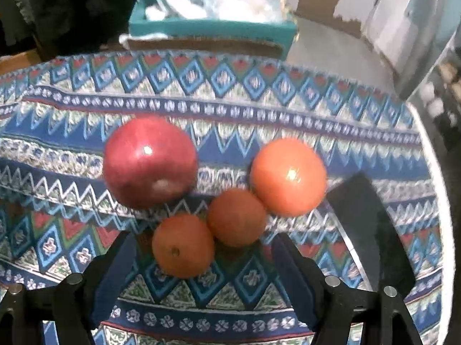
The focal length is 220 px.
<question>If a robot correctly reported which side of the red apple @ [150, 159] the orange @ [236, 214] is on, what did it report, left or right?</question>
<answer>right</answer>
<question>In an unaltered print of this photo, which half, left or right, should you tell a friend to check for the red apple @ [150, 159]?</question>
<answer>left</answer>
